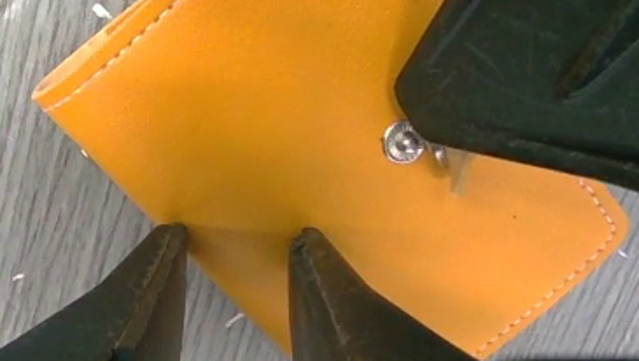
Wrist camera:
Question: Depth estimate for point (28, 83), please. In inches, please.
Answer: roughly 5.7 inches

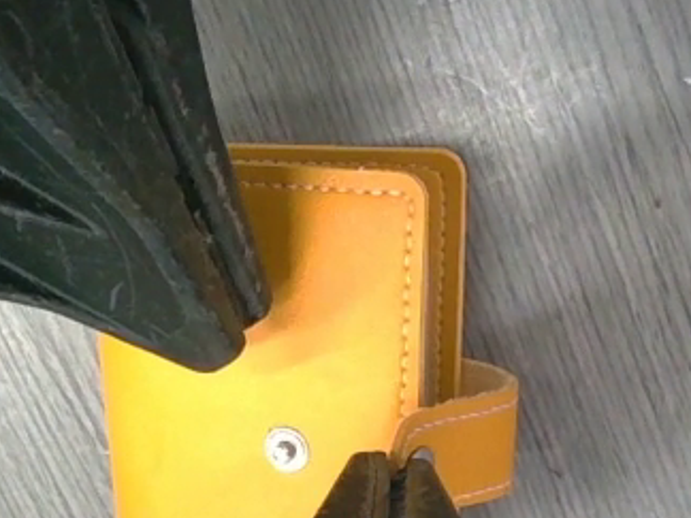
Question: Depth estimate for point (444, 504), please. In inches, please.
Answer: roughly 4.5 inches

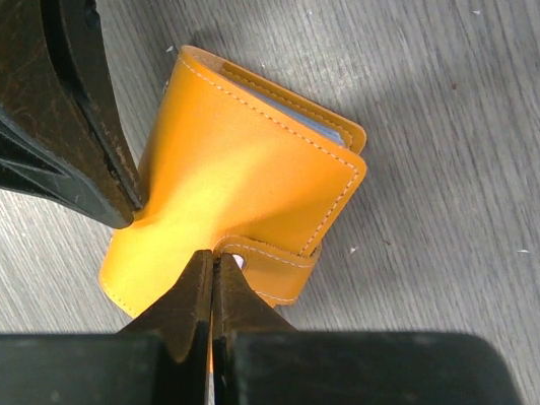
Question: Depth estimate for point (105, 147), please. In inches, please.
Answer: roughly 5.0 inches

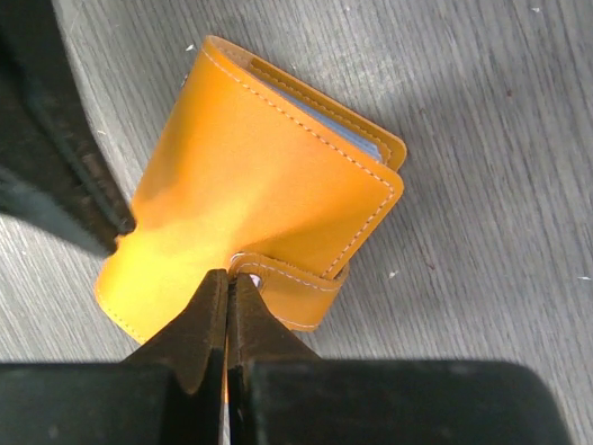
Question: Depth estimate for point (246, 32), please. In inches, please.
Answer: roughly 6.2 inches

